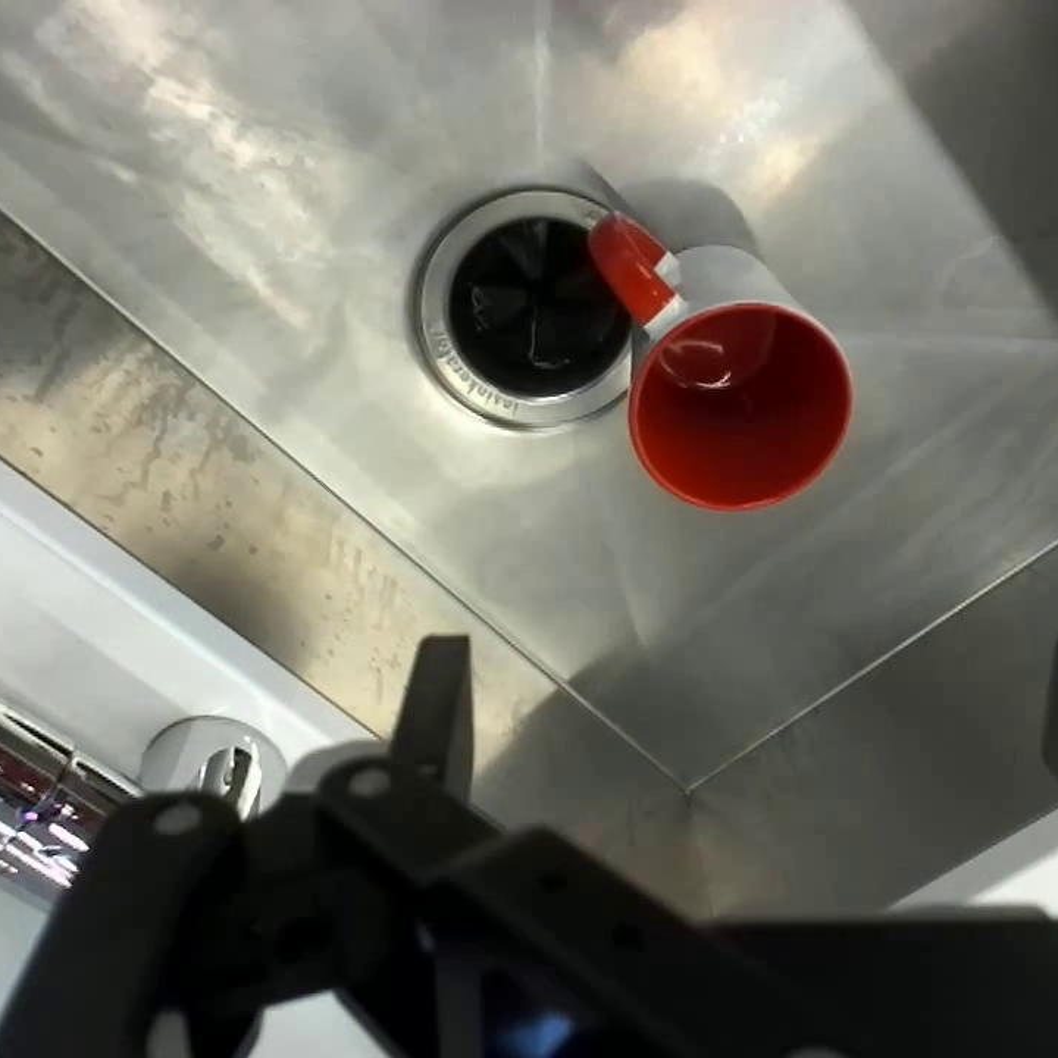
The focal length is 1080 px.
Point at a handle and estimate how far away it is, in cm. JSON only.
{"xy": [637, 262], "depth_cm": 40.9}
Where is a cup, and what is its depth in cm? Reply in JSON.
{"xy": [741, 369], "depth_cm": 50.4}
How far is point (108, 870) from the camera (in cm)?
10.0
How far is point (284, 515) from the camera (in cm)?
51.2
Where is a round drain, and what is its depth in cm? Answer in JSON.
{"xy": [526, 328], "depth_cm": 51.8}
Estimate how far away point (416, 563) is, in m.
0.581
